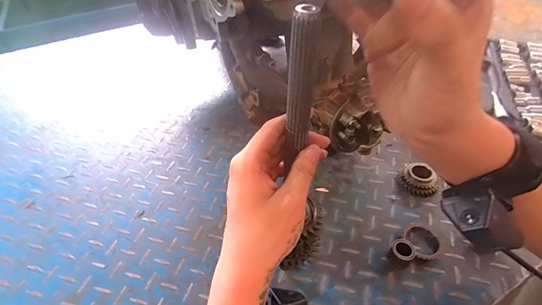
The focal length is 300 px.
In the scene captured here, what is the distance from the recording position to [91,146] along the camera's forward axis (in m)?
0.60

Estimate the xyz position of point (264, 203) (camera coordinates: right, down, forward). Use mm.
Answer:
(-5, 38, 222)

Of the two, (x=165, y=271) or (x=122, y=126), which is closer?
(x=165, y=271)

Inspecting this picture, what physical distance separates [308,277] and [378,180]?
20.6 centimetres

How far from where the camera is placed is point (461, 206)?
0.21 m

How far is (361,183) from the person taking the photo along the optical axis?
0.50m

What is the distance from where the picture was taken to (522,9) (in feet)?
3.36

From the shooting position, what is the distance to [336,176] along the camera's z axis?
52.4 cm

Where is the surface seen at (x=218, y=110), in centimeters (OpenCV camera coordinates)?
(-11.6, -9.3, 66.2)

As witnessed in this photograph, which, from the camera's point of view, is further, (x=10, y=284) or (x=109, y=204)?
(x=109, y=204)

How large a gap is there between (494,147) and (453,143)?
0.04m

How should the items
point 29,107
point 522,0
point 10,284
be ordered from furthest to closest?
point 522,0
point 29,107
point 10,284

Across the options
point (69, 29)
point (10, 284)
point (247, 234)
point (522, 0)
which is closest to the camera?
point (247, 234)

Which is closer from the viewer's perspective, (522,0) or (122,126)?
(122,126)

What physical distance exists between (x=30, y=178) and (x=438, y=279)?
68.4cm

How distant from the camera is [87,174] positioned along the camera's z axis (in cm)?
54.5

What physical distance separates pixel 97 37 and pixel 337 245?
90.3 centimetres

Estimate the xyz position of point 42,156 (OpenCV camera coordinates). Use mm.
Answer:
(-446, 8, 583)

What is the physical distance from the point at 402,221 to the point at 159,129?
0.49 m

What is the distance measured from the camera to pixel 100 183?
52.9 centimetres

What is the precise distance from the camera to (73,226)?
470 mm

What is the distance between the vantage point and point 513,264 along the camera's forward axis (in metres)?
0.40

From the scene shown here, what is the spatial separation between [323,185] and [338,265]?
0.464ft
